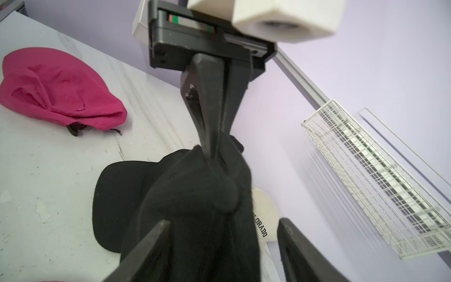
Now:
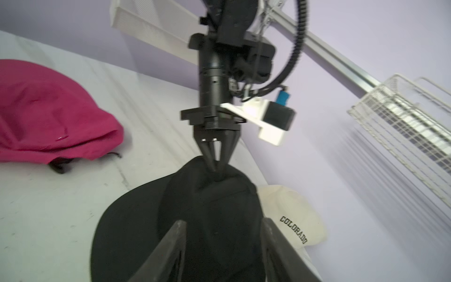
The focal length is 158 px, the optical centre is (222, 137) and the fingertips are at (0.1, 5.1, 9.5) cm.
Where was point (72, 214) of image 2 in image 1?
[78, 165]
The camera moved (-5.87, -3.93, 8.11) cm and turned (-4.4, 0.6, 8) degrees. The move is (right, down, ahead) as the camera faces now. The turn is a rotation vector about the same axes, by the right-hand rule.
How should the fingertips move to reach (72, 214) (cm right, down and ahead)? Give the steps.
Match in image 1: (78, 165)
Lens distortion: small
Without the rotation = (78, 165) rotated by (4.4, -0.6, -8) degrees = (82, 173)
Parallax in y = 173 - 214 = -41 px
Pixels from centre = 173 - 137 = 36 px
Depth = (focal length × move down - pixels from centre × move ahead) / parallax = (158 × (-3.93) - 36 × 8.11) / (-41) = (-620.94 - 291.96) / (-41) = -912.9 / (-41) = 22.3 cm
Right of the camera ≈ -21.2 cm
Down from the camera ≈ 10.1 cm
Offset = (right, down, depth) - fingertips = (-21.2, 10.1, 22.3) - (0.1, 5.1, 9.5) = (-21.3, 5.0, 12.8) cm
Would closing now pinch that exact spot? no
